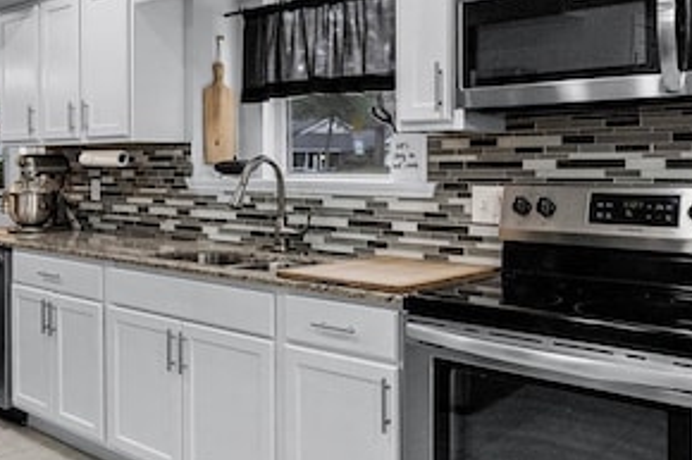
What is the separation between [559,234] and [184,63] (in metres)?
1.97

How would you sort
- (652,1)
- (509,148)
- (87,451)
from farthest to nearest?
1. (87,451)
2. (509,148)
3. (652,1)

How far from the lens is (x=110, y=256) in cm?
323

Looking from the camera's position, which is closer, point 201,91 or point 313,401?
point 313,401

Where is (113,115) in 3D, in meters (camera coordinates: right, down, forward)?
(-1.05, -0.52, 3.75)

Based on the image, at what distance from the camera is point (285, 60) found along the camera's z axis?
354 cm

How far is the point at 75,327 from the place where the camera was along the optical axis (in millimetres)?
3425

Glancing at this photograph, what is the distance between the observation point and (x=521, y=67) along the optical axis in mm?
2504

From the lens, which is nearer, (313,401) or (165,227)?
(313,401)

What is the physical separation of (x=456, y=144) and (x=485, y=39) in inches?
19.7

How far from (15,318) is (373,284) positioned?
202cm

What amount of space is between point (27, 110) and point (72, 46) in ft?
1.61

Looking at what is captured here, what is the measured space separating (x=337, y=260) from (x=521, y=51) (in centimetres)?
100

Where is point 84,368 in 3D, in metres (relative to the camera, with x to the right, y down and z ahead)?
(-1.06, 0.56, 3.39)

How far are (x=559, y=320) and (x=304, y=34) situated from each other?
1804mm

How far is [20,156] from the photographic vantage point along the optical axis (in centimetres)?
453

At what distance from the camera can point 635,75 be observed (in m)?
2.31

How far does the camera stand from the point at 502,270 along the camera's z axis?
9.24ft

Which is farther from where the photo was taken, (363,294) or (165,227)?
(165,227)

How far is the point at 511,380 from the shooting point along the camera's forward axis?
2.21m

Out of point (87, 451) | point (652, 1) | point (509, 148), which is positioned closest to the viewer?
point (652, 1)

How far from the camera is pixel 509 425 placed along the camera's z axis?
7.34 feet

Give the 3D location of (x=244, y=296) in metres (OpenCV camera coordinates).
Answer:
(-0.33, 0.22, 2.78)
